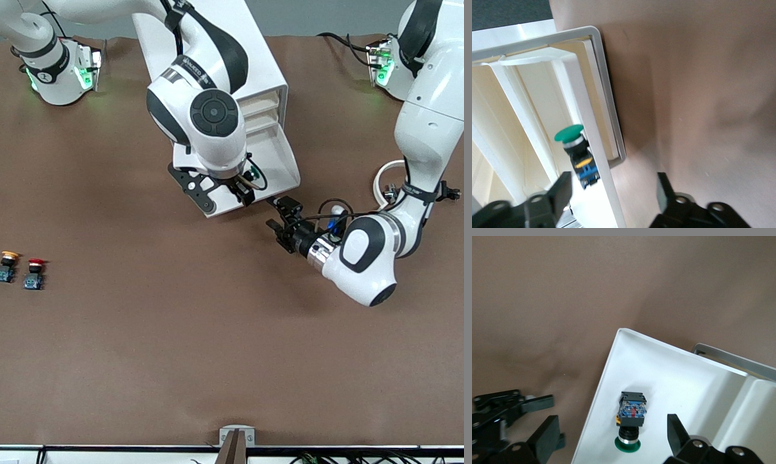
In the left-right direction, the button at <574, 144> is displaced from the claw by 2.2 in to the left.
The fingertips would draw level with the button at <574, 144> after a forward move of 3.1 in.
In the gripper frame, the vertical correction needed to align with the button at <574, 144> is 0.7 in up.
